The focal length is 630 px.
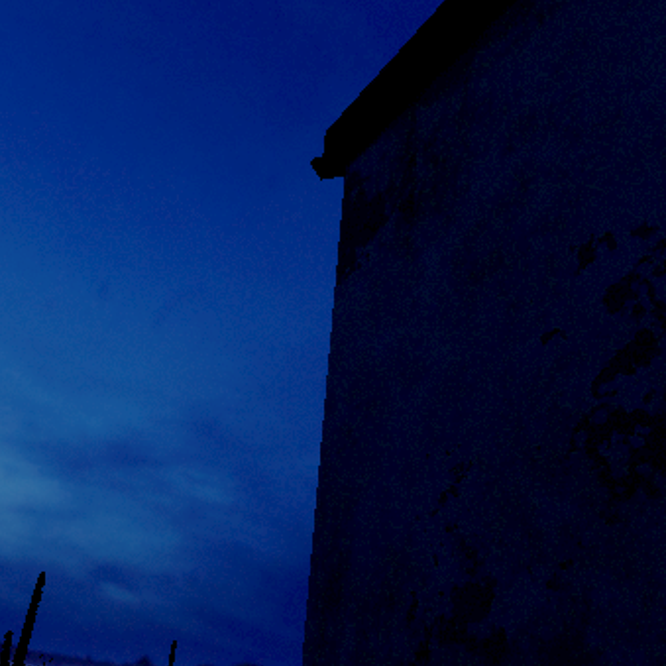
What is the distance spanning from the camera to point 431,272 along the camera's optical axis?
225cm

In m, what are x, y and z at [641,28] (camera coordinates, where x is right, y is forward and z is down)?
(0.84, 1.90, -0.82)

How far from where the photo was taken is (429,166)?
2551 millimetres

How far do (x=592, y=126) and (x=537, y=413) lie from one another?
0.85 meters

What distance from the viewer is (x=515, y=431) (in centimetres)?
165

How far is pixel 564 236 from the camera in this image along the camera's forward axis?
5.92 ft

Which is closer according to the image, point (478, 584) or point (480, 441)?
point (478, 584)

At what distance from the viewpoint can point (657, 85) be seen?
5.78 ft

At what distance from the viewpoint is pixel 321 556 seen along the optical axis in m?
2.11

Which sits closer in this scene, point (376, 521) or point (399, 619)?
point (399, 619)

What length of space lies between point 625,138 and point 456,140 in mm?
779

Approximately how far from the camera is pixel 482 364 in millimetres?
1858

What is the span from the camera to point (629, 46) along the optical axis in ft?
6.26

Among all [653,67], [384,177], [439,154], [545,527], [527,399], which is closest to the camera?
[545,527]

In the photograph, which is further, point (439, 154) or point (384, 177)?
point (384, 177)

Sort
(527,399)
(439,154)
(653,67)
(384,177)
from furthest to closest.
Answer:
(384,177) → (439,154) → (653,67) → (527,399)

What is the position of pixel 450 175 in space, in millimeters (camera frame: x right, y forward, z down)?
(425, 2397, -554)

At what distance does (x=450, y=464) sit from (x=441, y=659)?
52 centimetres

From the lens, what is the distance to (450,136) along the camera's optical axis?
251 cm

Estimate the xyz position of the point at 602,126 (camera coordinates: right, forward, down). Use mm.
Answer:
(739, 1864, -554)

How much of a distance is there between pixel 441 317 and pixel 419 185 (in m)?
0.68

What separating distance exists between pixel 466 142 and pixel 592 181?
0.69 m

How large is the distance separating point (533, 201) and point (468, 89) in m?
0.78
